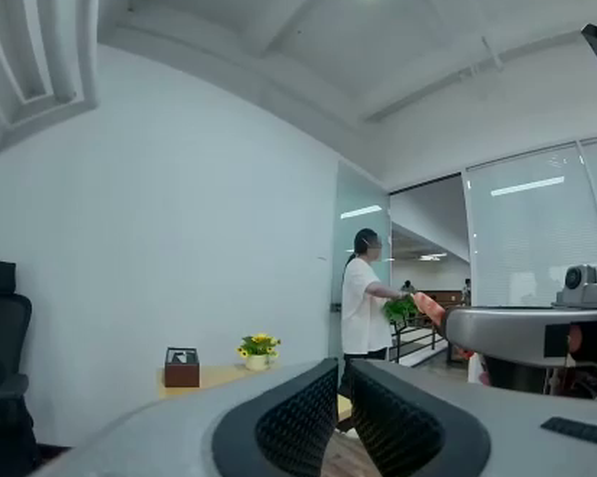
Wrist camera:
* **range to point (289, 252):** 65.1in
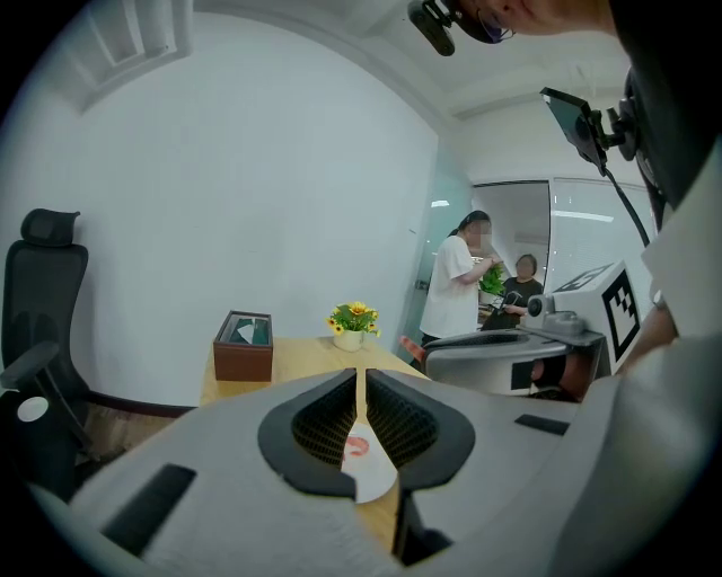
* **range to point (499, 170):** 55.5in
